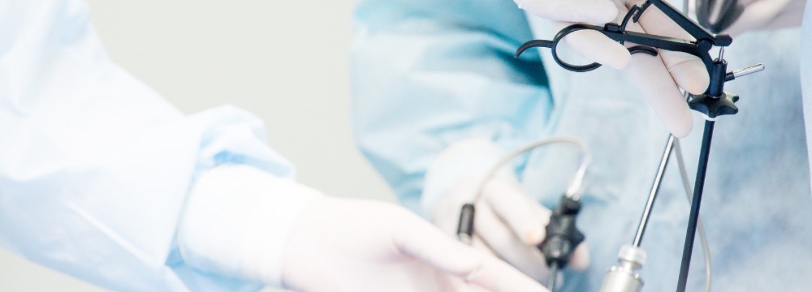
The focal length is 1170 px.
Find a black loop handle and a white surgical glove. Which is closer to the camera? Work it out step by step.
Black loop handle: at (567, 64), depth ≈ 73.0 cm
White surgical glove: at (493, 210), depth ≈ 97.6 cm
Comparison: 73.0 < 97.6
Closer: black loop handle
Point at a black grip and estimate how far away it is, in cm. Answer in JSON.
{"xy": [562, 234], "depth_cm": 88.5}
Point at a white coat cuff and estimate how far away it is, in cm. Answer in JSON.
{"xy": [241, 221], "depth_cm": 88.7}
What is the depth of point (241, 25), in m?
1.29
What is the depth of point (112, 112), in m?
0.89
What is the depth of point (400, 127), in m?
1.08
